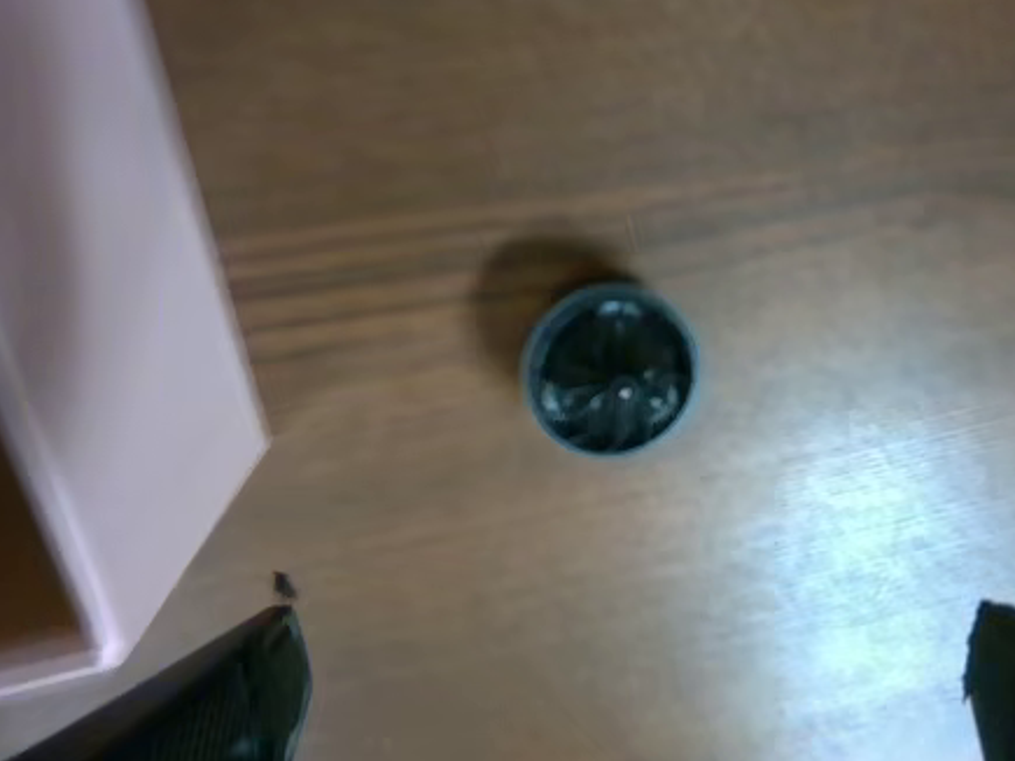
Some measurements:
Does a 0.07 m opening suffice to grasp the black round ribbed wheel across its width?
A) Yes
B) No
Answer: A
